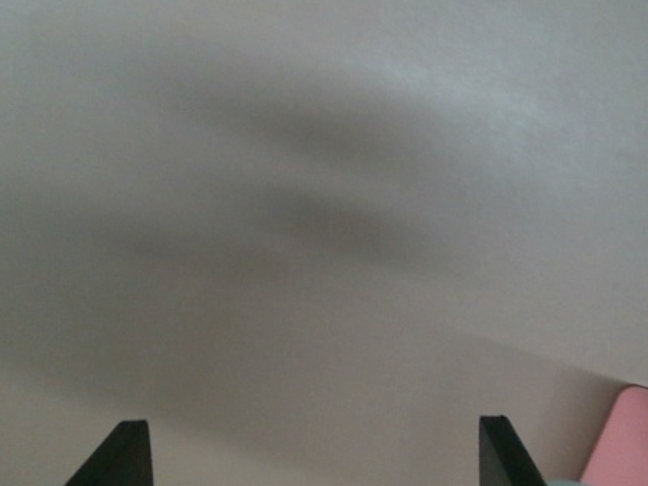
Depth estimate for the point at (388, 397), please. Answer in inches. 16.3
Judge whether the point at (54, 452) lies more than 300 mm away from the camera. Yes
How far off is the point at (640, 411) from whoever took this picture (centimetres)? 35.8
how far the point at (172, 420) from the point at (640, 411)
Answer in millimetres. 337
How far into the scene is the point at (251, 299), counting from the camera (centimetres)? 41.2
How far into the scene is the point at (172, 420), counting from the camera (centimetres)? 44.4
